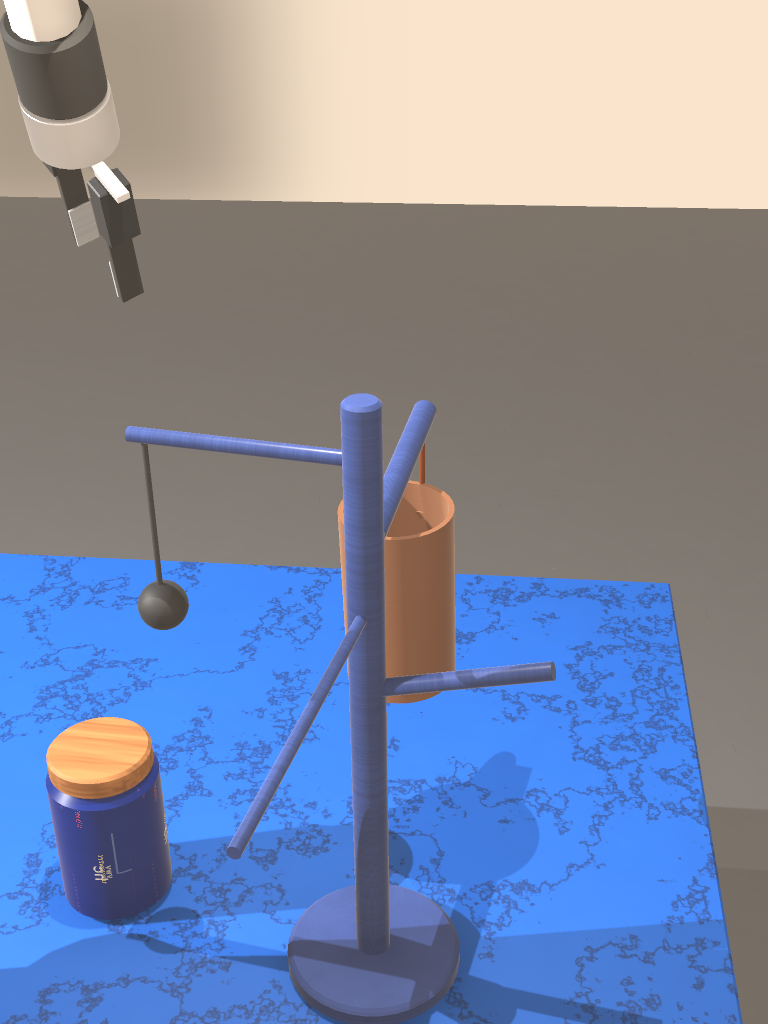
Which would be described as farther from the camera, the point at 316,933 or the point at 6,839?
the point at 6,839

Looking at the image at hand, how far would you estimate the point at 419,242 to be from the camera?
14.128 ft

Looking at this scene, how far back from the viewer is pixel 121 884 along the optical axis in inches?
30.84

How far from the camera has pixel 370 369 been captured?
3.335 m

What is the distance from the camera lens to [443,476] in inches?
110.07

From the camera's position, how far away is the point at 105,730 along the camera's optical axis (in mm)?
787

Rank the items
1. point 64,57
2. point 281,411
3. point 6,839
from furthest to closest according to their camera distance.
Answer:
point 281,411 → point 6,839 → point 64,57

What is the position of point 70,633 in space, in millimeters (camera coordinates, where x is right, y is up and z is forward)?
(-263, -102, 1084)

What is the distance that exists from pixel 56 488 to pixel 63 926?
6.745 ft

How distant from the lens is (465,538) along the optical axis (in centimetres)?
255.7

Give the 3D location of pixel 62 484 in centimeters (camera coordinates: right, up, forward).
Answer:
(-69.3, 5.9, 278.5)

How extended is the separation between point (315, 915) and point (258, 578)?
16.63 inches

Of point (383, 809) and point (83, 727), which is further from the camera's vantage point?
point (83, 727)

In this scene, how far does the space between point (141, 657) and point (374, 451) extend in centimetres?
51.0

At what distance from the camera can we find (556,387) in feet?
10.554

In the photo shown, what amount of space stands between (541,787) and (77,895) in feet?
1.058

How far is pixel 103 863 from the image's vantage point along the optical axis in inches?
30.44

